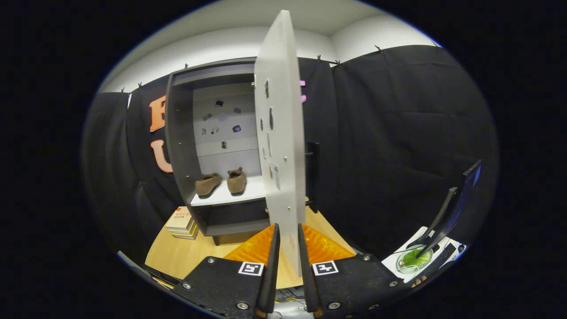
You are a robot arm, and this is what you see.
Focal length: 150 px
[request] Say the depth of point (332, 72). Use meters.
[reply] It's about 0.853 m away.
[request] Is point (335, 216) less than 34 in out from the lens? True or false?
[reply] false
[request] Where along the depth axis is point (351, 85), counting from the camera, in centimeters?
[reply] Point (351, 85) sits about 83.0 cm away.
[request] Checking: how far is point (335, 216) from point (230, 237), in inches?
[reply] roughly 37.3 in
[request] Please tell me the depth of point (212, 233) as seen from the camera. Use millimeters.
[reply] The camera is 515 mm from point (212, 233).
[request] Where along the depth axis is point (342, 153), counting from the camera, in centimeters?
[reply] Estimated at 102.6 cm.
